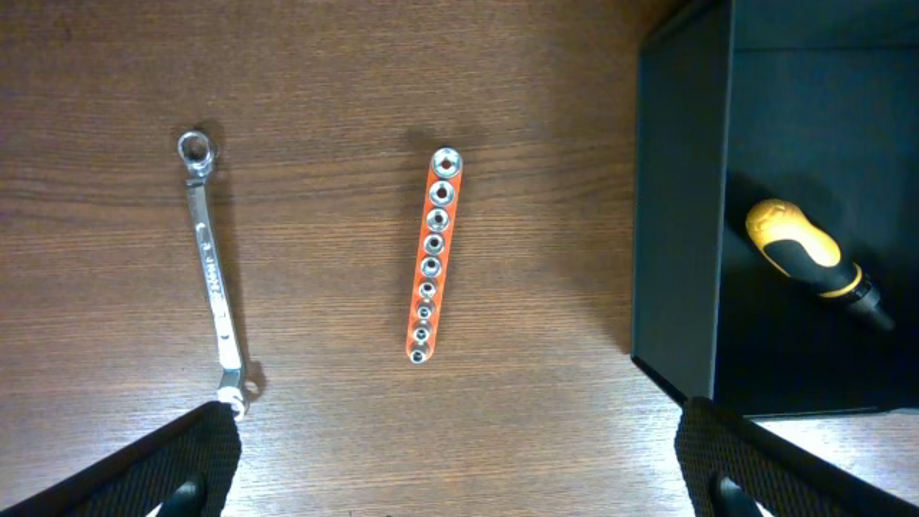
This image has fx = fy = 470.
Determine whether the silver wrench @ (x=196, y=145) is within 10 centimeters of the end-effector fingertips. no
